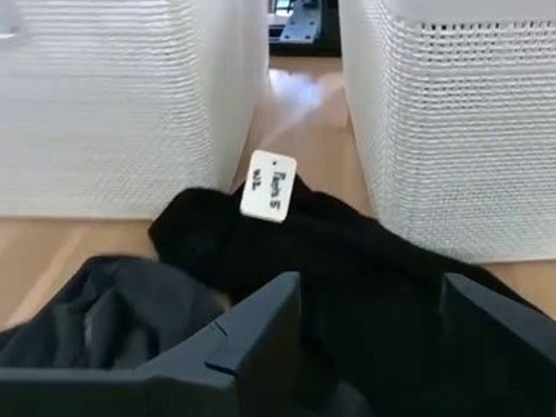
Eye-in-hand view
The white tag at pixel 270,189 lies at roughly 32 centimetres from the camera.
The z-distance from the camera to point 143,251 is 36 centimetres.
Measured point to point, the white tag at pixel 270,189 and the black garment at pixel 343,264 are 8 centimetres apart.
Measured point to point, point 143,251 and point 496,327 are 32 centimetres apart.
Relative to the camera, the black garment at pixel 343,264 sits at a depth of 29 centimetres.
